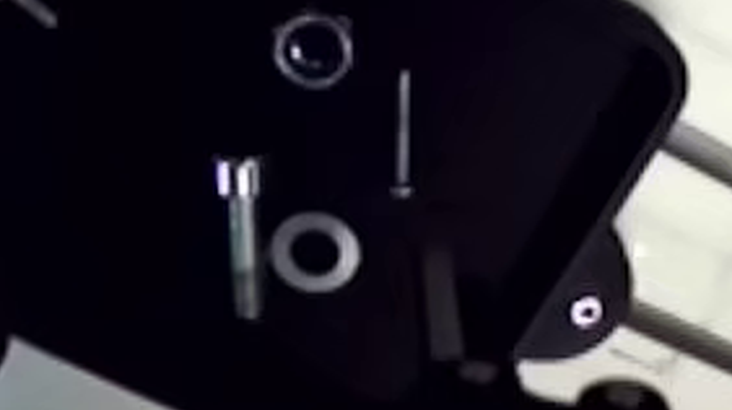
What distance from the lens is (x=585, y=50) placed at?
235mm

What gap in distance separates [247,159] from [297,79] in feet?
0.085

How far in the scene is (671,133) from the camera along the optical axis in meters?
0.252

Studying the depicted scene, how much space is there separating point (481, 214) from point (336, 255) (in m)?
0.039

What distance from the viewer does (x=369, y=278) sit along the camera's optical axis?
263mm

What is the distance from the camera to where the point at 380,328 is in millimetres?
269

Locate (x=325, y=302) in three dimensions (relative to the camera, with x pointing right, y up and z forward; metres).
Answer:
(-0.011, -0.026, 0.266)

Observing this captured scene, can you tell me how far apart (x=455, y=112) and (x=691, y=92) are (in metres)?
0.061

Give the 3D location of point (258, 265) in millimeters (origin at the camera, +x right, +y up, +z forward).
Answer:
(-28, -16, 260)

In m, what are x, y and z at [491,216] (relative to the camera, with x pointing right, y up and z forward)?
(0.032, -0.003, 0.255)

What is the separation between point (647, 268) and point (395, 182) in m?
0.074

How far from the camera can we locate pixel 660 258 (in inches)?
10.32

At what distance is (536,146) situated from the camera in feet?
0.808

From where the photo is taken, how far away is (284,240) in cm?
25.9

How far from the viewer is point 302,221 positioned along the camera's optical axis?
25.6 cm

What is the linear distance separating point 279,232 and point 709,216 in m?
0.115

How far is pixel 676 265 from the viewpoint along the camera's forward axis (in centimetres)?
26.3
